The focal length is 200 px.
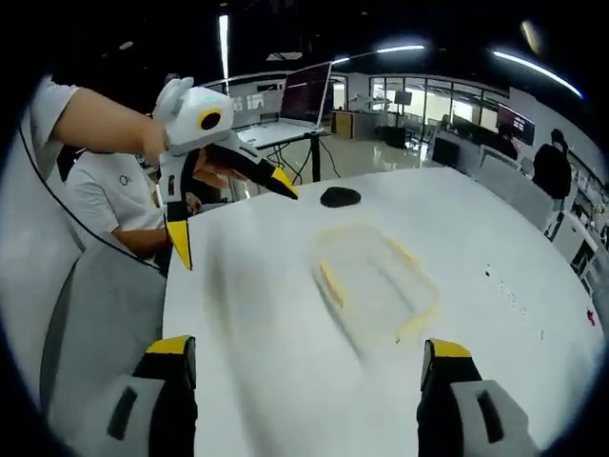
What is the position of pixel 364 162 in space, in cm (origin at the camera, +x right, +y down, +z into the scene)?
(99.7, -135.1, 307.5)

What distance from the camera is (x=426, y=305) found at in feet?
0.840

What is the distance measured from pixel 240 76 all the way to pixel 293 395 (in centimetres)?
594.1

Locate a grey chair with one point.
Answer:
[95,314]

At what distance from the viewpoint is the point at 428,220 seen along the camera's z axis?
42.3cm

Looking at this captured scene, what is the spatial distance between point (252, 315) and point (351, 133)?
509.0 centimetres

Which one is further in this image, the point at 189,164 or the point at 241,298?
the point at 241,298

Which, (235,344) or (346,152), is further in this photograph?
(346,152)

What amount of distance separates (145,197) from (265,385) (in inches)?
31.27

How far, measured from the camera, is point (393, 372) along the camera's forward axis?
0.189 metres

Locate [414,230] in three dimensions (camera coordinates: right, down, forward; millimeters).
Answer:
(239, -26, 395)

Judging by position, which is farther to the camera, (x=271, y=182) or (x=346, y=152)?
(x=346, y=152)

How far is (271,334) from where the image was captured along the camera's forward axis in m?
0.246

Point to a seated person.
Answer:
(115,190)

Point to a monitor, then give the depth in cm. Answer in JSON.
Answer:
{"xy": [309, 90], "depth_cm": 55.9}

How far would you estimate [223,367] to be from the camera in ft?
0.677

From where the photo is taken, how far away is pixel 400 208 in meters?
0.466

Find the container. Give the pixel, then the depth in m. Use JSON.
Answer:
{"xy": [376, 281], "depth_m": 0.303}

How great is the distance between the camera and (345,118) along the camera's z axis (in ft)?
13.813

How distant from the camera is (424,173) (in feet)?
2.200

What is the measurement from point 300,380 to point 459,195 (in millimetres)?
712
